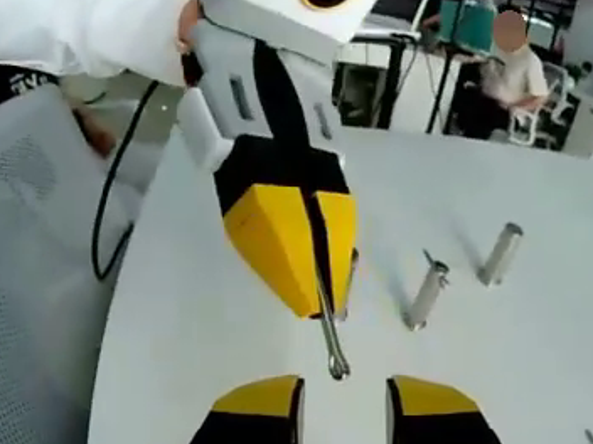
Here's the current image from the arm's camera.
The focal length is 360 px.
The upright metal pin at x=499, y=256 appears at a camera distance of 29 centimeters.
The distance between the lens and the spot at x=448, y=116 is 213 centimeters.
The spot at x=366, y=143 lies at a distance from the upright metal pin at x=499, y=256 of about 32 centimeters.
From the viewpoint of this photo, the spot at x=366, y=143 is 56 centimeters away.
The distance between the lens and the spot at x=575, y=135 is 257 centimeters.
